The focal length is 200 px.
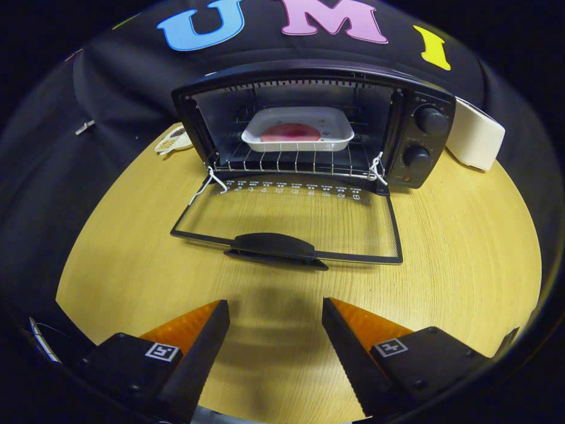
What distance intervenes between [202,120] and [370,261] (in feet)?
0.91

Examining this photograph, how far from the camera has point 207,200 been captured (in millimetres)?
304

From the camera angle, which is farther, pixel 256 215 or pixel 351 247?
pixel 256 215

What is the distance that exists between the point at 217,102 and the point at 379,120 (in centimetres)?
22.9

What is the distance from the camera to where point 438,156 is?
191mm

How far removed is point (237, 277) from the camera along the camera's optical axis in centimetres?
22.0

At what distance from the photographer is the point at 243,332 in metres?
0.18

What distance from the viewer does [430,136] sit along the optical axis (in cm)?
17.2

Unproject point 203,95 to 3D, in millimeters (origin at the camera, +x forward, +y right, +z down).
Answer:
(184, -92, -159)

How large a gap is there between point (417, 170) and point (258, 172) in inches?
8.40

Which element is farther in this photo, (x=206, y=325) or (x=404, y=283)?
(x=404, y=283)

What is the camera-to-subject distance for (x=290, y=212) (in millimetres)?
267

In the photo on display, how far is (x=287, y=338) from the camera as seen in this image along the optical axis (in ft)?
0.55

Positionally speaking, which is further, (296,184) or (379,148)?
(296,184)

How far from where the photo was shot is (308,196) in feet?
0.92

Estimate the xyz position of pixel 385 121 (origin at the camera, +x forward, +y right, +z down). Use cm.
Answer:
(19.3, 12.3, -12.6)

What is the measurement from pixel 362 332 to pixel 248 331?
14.2 cm

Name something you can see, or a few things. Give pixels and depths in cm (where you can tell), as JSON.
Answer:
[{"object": "toaster oven door", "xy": [295, 221], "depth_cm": 25.7}, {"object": "white tray", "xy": [298, 130], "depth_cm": 25.5}, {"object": "wire rack", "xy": [295, 161]}, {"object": "desk", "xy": [459, 251]}]
